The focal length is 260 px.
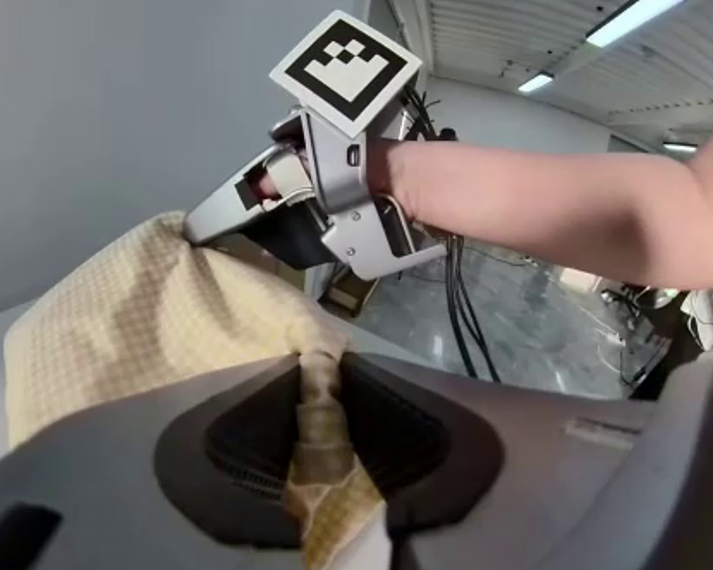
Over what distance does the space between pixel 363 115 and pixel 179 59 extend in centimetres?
53.2

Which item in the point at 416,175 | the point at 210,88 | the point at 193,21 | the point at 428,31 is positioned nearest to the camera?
the point at 416,175

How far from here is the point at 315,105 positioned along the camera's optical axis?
108 millimetres

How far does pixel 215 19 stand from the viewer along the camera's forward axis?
322mm

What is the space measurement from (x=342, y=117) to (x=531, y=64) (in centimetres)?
448.3

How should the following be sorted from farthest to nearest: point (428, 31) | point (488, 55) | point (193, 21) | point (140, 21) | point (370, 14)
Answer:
point (488, 55)
point (428, 31)
point (370, 14)
point (193, 21)
point (140, 21)

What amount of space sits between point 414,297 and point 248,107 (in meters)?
2.230

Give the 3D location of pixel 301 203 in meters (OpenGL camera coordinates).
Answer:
(-0.038, 0.057, -0.170)

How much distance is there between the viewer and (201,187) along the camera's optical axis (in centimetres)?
53.1

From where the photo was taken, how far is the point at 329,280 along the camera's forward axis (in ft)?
6.370

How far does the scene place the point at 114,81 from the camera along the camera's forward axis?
0.224 m

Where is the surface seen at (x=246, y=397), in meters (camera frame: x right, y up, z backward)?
(-0.031, -0.035, -0.072)

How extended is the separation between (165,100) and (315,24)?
28.04 inches

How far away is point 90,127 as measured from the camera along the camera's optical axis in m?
0.229

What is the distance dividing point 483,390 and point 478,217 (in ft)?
0.371

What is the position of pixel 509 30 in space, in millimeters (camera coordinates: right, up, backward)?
(1954, 2793, -1947)

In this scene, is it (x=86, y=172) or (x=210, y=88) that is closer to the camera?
(x=86, y=172)

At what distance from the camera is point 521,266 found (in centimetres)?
361.5

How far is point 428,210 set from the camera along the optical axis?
158 mm

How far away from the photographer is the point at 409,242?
15.8 cm

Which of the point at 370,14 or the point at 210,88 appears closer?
the point at 210,88

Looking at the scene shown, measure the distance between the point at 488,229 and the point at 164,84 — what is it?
58.1cm
